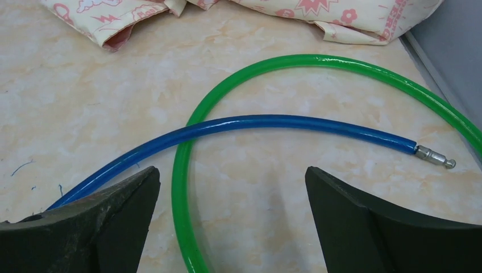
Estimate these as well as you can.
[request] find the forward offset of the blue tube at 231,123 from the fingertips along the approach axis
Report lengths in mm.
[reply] 80 mm.
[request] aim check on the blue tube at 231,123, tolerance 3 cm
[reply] No.
